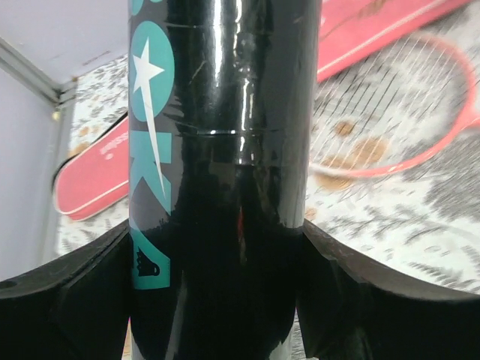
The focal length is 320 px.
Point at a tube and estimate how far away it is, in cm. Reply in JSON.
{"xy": [223, 52], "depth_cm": 8.6}
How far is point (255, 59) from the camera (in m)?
0.087
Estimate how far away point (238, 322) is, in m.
0.099
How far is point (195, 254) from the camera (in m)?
0.095
